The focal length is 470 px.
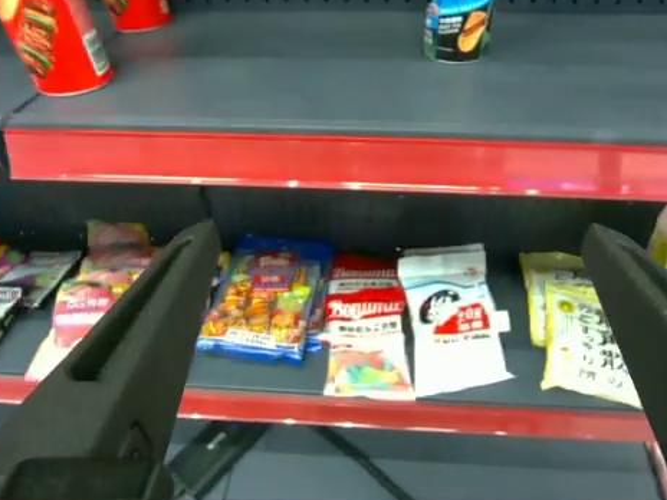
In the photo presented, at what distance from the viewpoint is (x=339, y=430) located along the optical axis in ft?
3.351

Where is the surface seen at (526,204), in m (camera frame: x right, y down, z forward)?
(0.312, -0.073, 0.743)

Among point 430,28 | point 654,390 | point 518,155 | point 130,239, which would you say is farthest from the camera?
point 130,239

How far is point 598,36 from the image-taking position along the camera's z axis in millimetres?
495

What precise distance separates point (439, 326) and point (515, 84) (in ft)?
1.230

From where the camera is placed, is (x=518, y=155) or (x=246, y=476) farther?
(x=246, y=476)

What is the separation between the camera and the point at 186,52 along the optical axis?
19.98 inches

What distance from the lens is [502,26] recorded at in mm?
525

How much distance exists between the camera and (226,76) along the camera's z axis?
1.492 feet

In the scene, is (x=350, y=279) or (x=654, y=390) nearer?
(x=654, y=390)

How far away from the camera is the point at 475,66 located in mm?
443

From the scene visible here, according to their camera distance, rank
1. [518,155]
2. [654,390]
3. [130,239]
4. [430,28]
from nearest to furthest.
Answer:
[654,390] < [518,155] < [430,28] < [130,239]

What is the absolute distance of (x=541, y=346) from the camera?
2.247 feet

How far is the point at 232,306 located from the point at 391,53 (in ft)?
1.454

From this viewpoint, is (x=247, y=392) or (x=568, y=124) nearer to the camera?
(x=568, y=124)

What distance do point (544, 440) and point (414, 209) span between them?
607 mm

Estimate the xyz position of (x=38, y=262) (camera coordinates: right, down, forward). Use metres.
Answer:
(-0.524, 0.023, 0.880)

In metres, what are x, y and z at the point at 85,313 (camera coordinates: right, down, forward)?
(-0.381, 0.099, 0.755)

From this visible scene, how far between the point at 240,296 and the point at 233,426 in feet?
1.320

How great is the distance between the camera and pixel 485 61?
0.454 metres

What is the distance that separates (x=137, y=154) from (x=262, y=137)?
10.4 centimetres

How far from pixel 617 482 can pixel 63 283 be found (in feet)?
3.614

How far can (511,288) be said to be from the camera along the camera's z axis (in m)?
0.764
